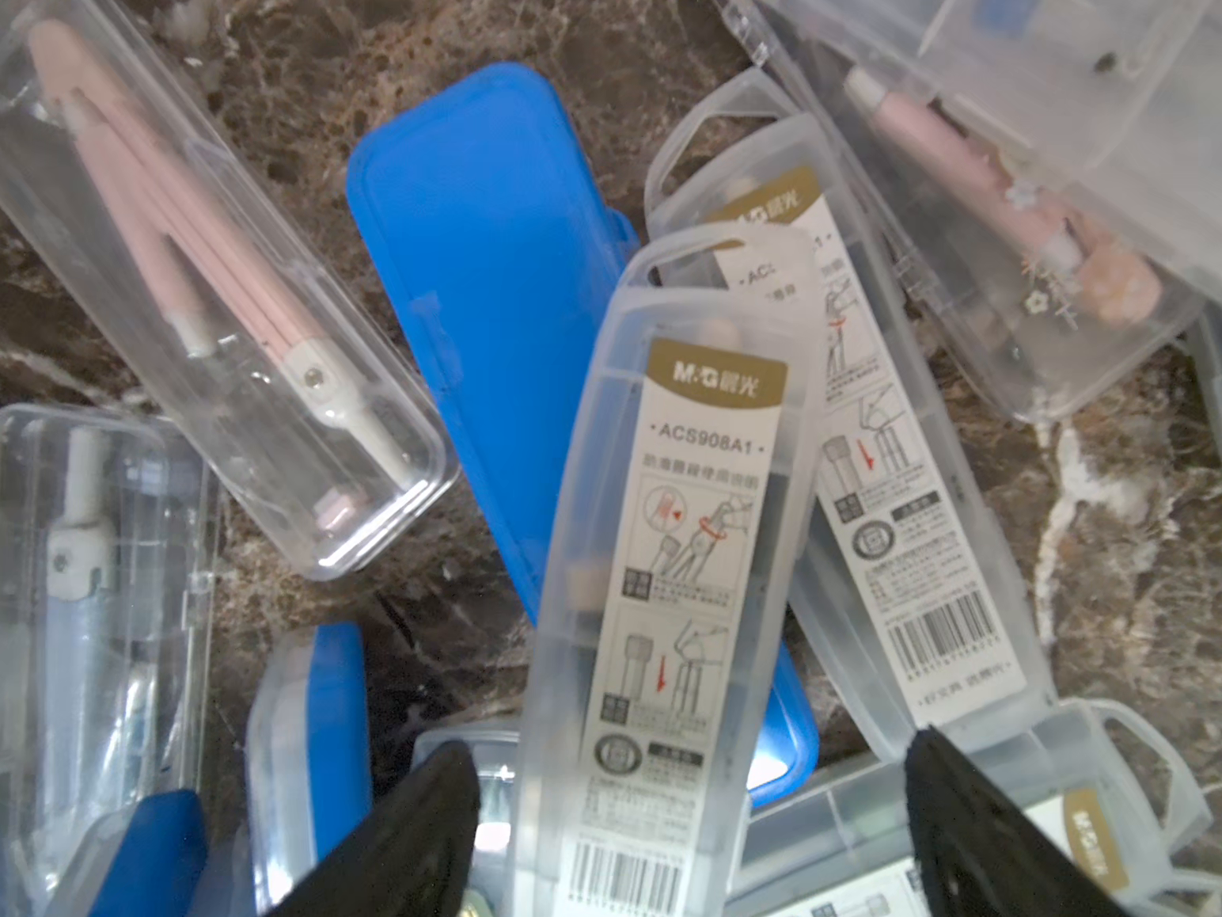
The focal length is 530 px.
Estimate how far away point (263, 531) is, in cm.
13.5
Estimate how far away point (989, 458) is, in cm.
12.7
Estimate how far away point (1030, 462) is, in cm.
12.6
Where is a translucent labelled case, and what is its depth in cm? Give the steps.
Location: (124, 188)
Edges: (103, 332), (270, 200)
Size in the image = √((270 − 103)² + (332 − 200)²) = 213 px
Real size ≈ 4.7 cm
Distance = focal length × real size / size in the image = 530 × 4.7 / 213 = 11.7 cm
